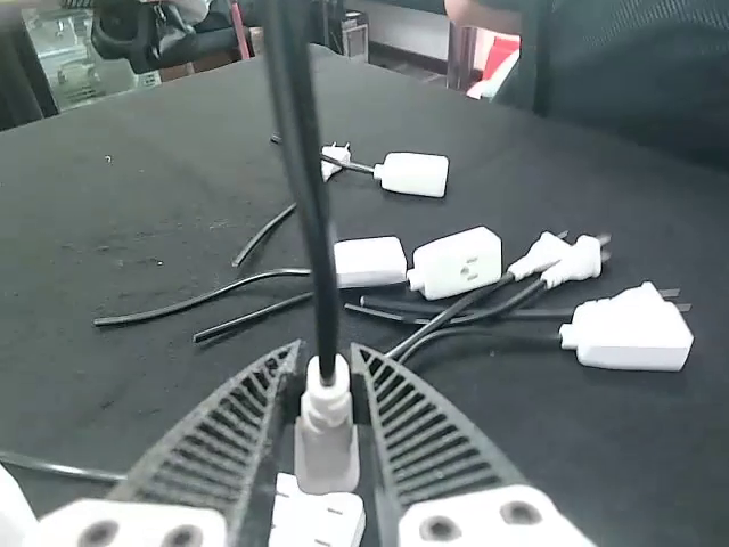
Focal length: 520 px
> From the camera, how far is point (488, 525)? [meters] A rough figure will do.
The camera is 0.07 meters from point (488, 525).
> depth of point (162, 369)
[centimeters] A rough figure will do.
Roughly 26 centimeters.
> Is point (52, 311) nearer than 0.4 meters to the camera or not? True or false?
True.
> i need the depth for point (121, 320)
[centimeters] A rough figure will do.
The camera is 29 centimeters from point (121, 320).
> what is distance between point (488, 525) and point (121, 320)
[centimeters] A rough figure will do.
~26 centimeters
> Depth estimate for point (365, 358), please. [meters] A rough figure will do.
Point (365, 358) sits about 0.12 meters away.
